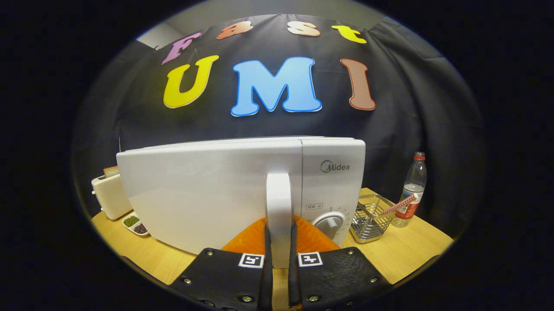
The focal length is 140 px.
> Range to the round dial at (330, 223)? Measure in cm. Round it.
Close to 13 cm.
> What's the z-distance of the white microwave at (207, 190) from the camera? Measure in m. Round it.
Approximately 0.13 m.
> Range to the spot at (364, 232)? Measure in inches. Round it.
Close to 9 in.
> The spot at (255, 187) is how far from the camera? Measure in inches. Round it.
It's 5 in away.
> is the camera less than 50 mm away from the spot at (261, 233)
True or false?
false
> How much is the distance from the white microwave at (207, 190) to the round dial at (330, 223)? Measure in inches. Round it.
Close to 5 in.
